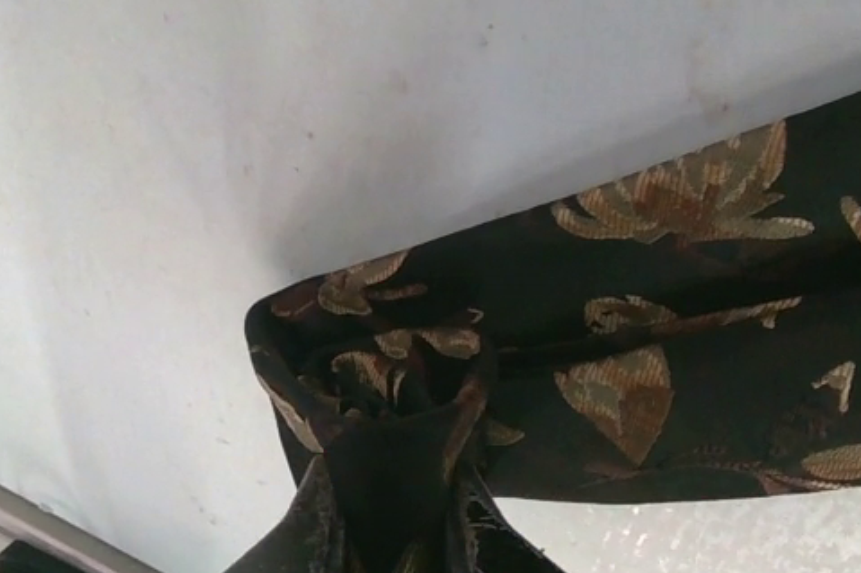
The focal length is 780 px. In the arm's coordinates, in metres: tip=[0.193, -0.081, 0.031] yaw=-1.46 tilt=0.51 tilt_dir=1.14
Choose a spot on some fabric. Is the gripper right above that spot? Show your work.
Fabric: at (854, 302)
Where the gripper would land: (456, 407)
Offset right in the picture ≈ 0.065 m
Offset up in the picture ≈ 0.048 m
Picture right, in the arm's axes = (cos(yaw), sin(yaw)) = (cos(-1.46), sin(-1.46)) = (0.111, -0.994)
Picture up, in the arm's axes = (-sin(yaw), cos(yaw)) = (0.994, 0.111)
Move = offset right × picture right + offset up × picture up = 0.065 × (0.111, -0.994) + 0.048 × (0.994, 0.111) = (0.055, -0.059) m
New position = tip + move = (0.193, -0.081) + (0.055, -0.059) = (0.248, -0.140) m
Distance to move = √(0.055² + (-0.059)²) = 0.081 m
Lined up (within 0.02 m)? 0.081 ≥ 0.02, so no
